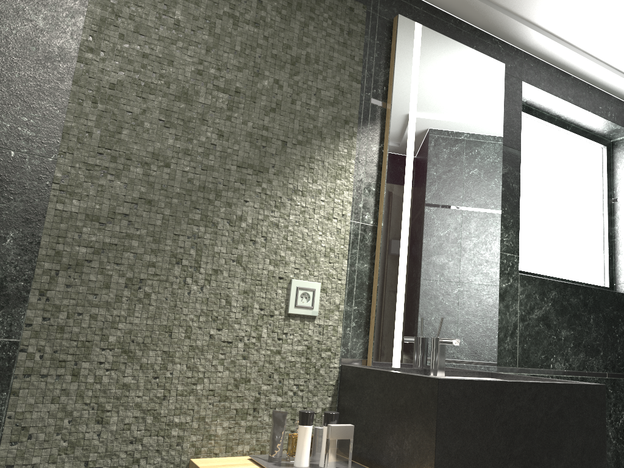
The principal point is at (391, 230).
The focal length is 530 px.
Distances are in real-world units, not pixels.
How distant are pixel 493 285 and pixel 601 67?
1.52 meters

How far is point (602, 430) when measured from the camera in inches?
76.9

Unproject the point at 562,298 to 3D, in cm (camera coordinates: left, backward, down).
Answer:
(-92, -286, 37)

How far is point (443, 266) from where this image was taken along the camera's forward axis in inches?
93.8

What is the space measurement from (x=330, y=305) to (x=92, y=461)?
0.92m

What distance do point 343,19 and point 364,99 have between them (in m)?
0.36

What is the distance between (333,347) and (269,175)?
0.71m

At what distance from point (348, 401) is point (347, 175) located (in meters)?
0.90

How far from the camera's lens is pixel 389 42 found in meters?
2.45

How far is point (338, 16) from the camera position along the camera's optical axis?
2315 millimetres

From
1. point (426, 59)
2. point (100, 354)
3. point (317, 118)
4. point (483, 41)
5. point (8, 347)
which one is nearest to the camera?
point (8, 347)

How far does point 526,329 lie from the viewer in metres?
2.68

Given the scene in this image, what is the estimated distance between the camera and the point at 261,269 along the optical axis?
1.96m

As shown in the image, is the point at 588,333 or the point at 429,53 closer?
the point at 429,53

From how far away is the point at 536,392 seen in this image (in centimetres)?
179

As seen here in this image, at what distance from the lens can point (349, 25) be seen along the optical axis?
2336 millimetres

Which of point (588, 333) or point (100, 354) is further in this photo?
point (588, 333)

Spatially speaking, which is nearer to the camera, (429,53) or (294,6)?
(294,6)

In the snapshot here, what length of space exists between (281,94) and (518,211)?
1.35 meters

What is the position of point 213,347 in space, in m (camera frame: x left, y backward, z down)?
(0.61, -1.83, 0.40)

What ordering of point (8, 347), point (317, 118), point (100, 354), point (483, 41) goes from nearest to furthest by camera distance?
point (8, 347), point (100, 354), point (317, 118), point (483, 41)

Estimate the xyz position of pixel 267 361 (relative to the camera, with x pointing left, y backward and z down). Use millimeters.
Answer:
(452, -1926, 476)

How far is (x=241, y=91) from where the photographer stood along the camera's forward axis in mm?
2018
